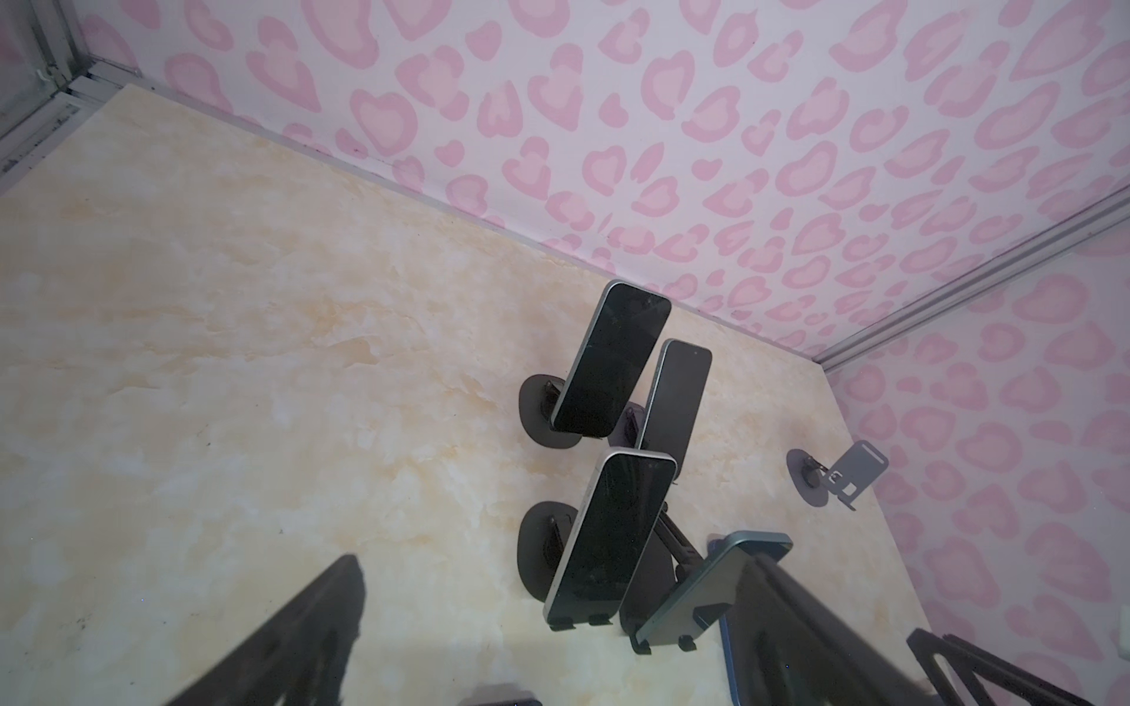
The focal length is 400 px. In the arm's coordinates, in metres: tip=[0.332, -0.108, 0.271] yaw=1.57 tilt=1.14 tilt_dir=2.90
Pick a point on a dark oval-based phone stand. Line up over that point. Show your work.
Dark oval-based phone stand: at (539, 390)
Going straight down, the gripper lands at: (373, 631)
Offset right in the picture ≈ 0.125 m
Offset up in the picture ≈ 0.213 m
Picture right, in the arm's axes = (cos(yaw), sin(yaw)) = (cos(1.57), sin(1.57)) = (0.001, 1.000)
Picture up, in the arm's axes = (-sin(yaw), cos(yaw)) = (-1.000, 0.001)
Move = offset right × picture right + offset up × picture up = 0.125 × (0.001, 1.000) + 0.213 × (-1.000, 0.001) = (-0.213, 0.125) m
Target = tip + move = (0.332, -0.108) + (-0.213, 0.125) = (0.119, 0.017) m
Distance to move = √((-0.213)² + 0.125²) = 0.247 m
Lined up before moving (within 0.02 m)? 0.247 ≥ 0.02, so no
